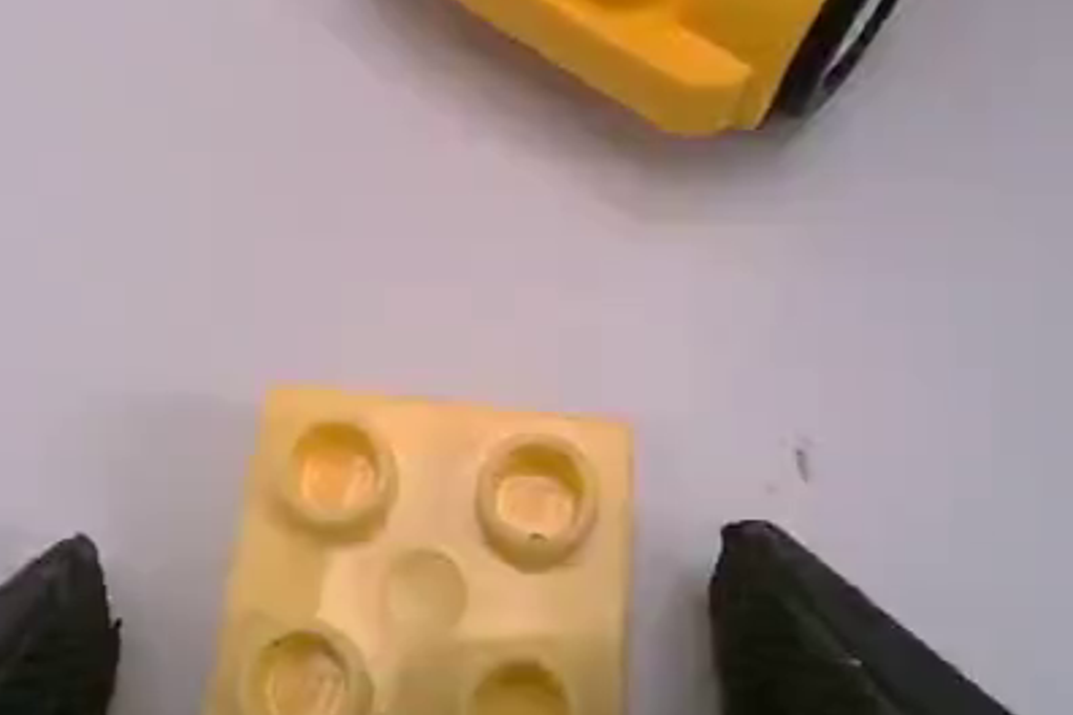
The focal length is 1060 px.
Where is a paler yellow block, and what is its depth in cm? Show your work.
Position in the image: (418, 681)
Endpoints: (227, 616), (625, 629)
Span in the image = √((625 - 227)² + (629 - 616)²) = 398 px
Actual span ≈ 3.1 cm
Distance = focal length × actual span / span in the image = 1060 × 3.1 / 398 = 8.3 cm
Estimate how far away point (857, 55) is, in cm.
12.6
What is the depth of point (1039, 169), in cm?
12.1
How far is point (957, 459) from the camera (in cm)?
10.6
